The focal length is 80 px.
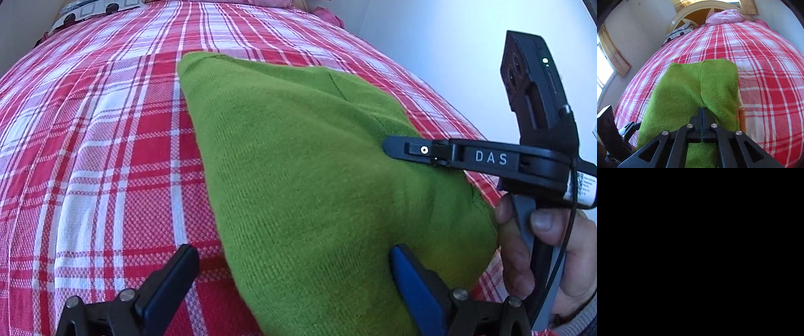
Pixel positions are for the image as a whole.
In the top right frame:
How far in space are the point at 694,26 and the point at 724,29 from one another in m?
1.016

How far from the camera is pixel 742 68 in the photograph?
0.559ft

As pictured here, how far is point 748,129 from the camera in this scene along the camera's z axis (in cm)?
9.1

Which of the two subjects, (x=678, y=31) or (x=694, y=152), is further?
(x=678, y=31)

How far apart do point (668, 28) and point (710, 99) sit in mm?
1855

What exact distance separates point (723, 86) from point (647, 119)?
5.87 inches

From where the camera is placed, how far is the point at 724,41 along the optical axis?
29.7 centimetres

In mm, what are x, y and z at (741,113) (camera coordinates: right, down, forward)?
(64, 39, 108)

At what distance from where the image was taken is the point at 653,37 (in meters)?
1.416

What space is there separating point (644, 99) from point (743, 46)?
416mm

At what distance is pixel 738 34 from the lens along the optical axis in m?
0.324

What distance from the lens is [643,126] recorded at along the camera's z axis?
0.108m

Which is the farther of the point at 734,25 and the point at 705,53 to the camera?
the point at 734,25

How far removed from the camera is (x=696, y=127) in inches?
2.89

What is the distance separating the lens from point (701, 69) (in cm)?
15.9

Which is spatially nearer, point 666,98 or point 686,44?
point 666,98

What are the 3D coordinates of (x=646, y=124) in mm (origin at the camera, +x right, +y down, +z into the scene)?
(-102, 67, 111)
